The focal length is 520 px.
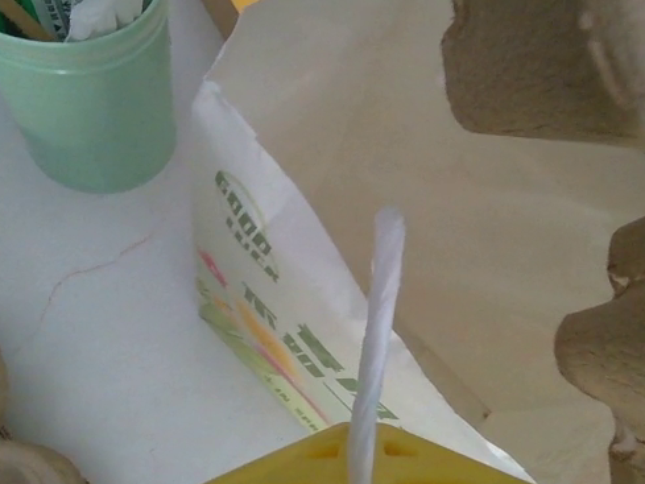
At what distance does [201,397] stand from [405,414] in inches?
9.25

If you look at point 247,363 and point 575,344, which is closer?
point 575,344

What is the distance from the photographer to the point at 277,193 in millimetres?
148

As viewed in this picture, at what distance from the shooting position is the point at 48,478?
0.253 meters

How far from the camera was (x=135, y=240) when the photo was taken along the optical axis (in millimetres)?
383

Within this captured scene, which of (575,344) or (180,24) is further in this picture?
(180,24)

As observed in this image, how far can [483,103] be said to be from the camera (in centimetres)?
9.3

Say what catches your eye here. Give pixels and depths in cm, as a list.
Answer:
- green tub [89, 87]: 28.2 cm

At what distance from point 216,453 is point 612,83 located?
340 millimetres

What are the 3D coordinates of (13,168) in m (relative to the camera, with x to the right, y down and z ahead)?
(-0.220, -0.053, 0.383)

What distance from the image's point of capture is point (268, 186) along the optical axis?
0.488ft

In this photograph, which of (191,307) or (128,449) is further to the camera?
(191,307)

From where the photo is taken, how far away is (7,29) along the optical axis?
0.284 m

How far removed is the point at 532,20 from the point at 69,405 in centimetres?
35.2

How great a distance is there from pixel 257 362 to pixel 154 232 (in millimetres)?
133

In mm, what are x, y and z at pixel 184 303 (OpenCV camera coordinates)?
(-98, 44, 374)

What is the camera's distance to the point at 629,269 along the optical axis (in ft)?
0.359

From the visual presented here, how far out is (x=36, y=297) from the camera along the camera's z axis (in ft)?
1.162
